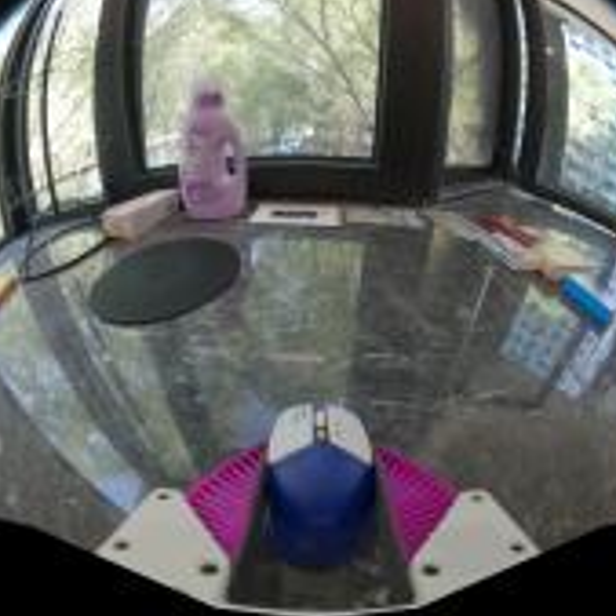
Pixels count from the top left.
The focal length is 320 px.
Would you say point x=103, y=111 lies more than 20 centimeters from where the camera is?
yes
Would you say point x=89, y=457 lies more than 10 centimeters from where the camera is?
yes
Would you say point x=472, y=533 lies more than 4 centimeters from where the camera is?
yes
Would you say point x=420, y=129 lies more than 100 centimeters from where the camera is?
no
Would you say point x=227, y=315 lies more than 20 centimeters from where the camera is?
yes
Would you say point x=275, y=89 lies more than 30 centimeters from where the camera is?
yes
